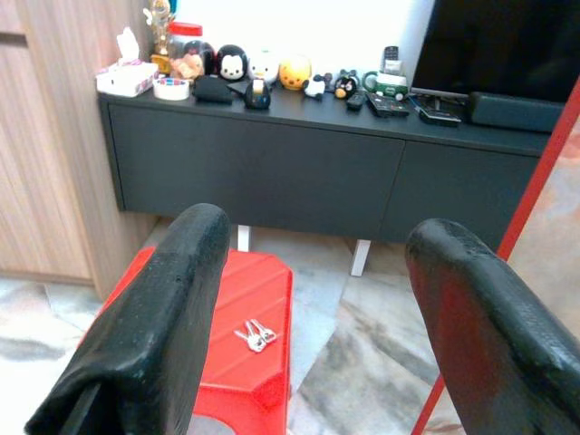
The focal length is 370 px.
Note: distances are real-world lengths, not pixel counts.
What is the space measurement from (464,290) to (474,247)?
0.012 m

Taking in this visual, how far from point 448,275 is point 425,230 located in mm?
18

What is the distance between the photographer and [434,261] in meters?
0.086

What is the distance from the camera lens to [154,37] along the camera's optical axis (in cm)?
110.3

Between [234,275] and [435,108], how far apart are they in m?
0.806

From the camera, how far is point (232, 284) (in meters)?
0.574

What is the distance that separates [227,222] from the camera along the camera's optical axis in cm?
10.6

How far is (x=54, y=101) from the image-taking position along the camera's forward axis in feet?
2.495

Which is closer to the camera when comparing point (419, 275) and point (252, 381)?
point (419, 275)

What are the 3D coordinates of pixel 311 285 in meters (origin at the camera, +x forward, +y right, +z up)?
(1.210, 0.055, -0.233)

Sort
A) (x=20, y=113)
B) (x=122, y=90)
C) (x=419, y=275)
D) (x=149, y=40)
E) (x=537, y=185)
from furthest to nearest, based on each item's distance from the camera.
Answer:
(x=149, y=40)
(x=122, y=90)
(x=20, y=113)
(x=537, y=185)
(x=419, y=275)

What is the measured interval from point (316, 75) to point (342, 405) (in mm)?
887

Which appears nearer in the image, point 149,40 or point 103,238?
point 103,238

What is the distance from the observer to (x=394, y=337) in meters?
1.067

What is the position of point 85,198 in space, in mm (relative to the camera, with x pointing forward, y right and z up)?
(902, -512, 40)

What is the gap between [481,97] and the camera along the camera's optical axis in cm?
100.3

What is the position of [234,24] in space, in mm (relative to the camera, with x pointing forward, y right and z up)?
(1160, -190, 598)

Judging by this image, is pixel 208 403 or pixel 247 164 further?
pixel 247 164

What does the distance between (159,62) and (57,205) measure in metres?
0.509

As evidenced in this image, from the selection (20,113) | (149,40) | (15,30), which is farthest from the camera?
(149,40)

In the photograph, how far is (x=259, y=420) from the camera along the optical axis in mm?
456

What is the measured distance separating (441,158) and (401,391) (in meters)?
0.598

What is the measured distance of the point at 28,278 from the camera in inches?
40.19
